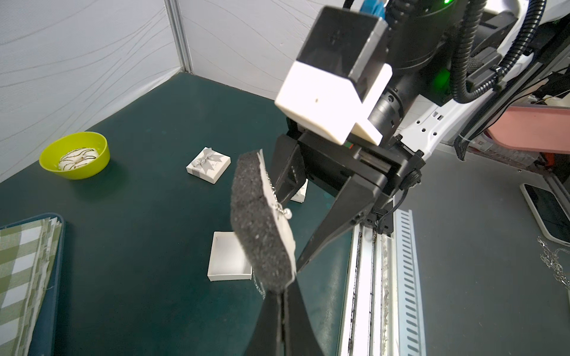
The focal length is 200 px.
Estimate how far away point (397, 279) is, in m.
0.379
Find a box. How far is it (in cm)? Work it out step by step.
Pixel: (210, 162)
Edge pixels: (194, 158), (223, 172)
Span in pixels = √((223 - 194)² + (172 - 158)²) = 32 px
True span ≈ 7.7 cm
Distance = focal length · true span / span in pixels = 200 · 7.7 / 32 = 48.1 cm
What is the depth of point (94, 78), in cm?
53.5
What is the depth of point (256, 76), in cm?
74.5
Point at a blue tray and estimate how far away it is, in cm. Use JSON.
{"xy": [44, 330], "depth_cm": 28.1}
